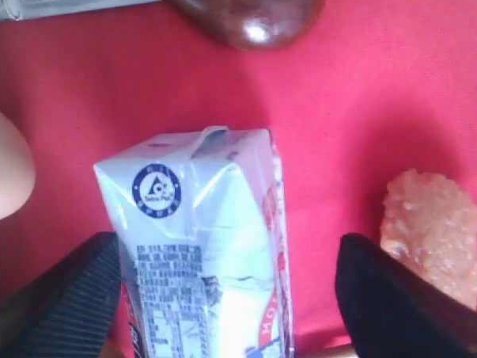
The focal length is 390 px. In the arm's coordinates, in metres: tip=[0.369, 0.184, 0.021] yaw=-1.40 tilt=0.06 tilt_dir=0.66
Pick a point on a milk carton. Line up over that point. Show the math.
Milk carton: at (194, 199)
Spot straight below the gripper: (232, 262)
Gap right in the image ≈ -0.011 m
Gap up in the image ≈ 0.027 m
Image right, in the arm's axes = (cos(yaw), sin(yaw)) = (cos(-1.40), sin(-1.40)) = (0.170, -0.985)
Image up, in the arm's axes = (-sin(yaw), cos(yaw)) = (0.985, 0.170)
Move = gap right × image right + gap up × image up = -0.011 × (0.170, -0.985) + 0.027 × (0.985, 0.170) = (0.025, 0.015) m
Goal = tip + move = (0.369, 0.184) + (0.025, 0.015) = (0.394, 0.199) m
Length of the move = √(0.025² + 0.015²) = 0.029 m
Lined up before the move (within 0.02 m)? 0.029 ≥ 0.02, so no
